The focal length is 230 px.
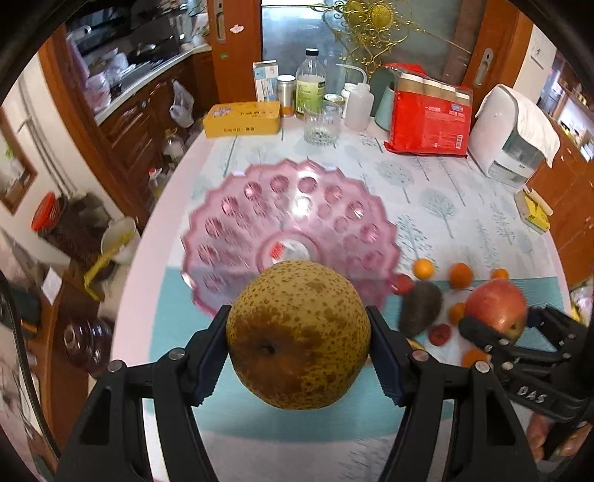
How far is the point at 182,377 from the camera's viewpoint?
64mm

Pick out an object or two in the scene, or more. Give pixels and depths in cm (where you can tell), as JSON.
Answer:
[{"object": "yellow box", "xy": [241, 119], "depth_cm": 45.5}, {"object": "pink glass fruit bowl", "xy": [260, 219]}, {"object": "apple", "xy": [496, 308]}, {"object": "red package", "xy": [431, 119], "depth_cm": 40.3}, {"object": "brown speckled pear", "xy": [299, 334], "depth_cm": 7.6}, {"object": "small red fruit", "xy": [440, 334], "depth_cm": 26.1}]

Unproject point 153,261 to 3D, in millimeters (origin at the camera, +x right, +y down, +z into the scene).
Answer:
(-237, 16, 328)

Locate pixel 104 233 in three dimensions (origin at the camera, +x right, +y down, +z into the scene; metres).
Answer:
(-1.114, -0.107, 0.986)

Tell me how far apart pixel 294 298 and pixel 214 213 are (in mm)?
268

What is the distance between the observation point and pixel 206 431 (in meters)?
0.212

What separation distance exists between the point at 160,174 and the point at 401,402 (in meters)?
1.530

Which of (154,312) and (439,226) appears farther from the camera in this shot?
(439,226)

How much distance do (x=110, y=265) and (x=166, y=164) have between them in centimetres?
82.1

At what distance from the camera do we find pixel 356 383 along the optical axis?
0.835ft

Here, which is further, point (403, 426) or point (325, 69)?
point (325, 69)

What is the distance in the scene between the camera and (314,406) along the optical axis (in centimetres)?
8.1

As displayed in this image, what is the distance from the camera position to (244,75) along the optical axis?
0.495m

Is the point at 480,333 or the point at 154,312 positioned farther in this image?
the point at 154,312

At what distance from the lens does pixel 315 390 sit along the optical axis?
0.075m

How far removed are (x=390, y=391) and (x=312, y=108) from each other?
0.584 metres

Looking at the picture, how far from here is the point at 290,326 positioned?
0.252 ft

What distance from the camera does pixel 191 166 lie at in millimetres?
439
